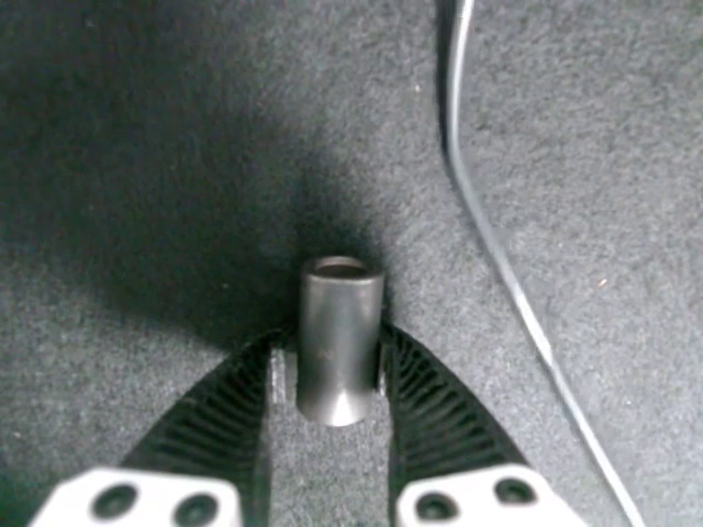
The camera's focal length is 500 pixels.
Query: What is the depth value of the surface at (152, 382)? Tell me briefly.
Result: About 0.125m from the camera.
Query: What is the depth value of the surface at (278, 295)? Tell me briefly.
Result: About 0.120m from the camera.
Query: What is the depth value of the surface at (60, 479)? Tell me briefly.
Result: About 0.132m from the camera.
Query: What is the depth value of the surface at (410, 198)? Tell me briefly.
Result: About 0.114m from the camera.
Query: What is the depth value of the surface at (152, 195)? Tell me briefly.
Result: About 0.112m from the camera.
Query: What is the depth value of the surface at (603, 496)? Tell me briefly.
Result: About 0.140m from the camera.
Query: distance camera the surface at (580, 355)
Tell me briefly.
Result: Estimated at 0.127m.
